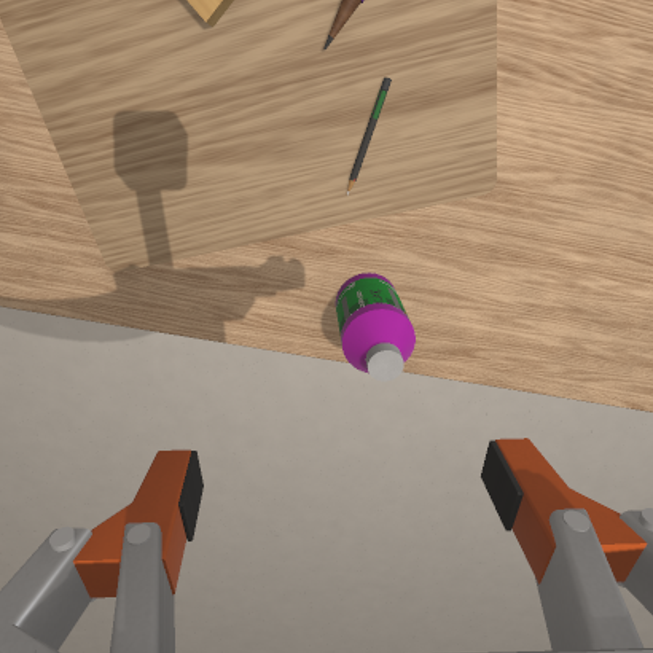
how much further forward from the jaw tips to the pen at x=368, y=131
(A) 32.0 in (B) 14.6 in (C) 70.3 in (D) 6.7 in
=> B
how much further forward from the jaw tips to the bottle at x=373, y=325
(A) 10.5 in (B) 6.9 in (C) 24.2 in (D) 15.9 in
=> A
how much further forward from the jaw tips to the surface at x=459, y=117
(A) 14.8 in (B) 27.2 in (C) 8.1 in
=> A
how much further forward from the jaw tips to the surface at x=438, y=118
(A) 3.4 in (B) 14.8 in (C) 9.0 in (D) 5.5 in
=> B
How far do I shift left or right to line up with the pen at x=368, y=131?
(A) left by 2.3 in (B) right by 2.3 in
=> B
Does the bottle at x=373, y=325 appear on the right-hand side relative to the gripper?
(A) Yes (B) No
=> A
